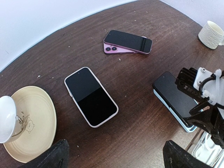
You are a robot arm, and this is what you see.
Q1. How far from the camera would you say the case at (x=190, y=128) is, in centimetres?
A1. Close to 23.3 cm.

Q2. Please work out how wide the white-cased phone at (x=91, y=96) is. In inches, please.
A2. Approximately 3.1 in.

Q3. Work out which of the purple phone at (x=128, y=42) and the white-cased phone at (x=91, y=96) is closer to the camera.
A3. The white-cased phone sits closer.

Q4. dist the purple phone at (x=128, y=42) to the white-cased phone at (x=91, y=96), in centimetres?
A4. That's roughly 19.7 cm.

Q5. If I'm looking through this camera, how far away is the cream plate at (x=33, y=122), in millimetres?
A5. 244 mm from the camera.

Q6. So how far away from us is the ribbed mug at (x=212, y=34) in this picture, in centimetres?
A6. Approximately 32.0 cm.

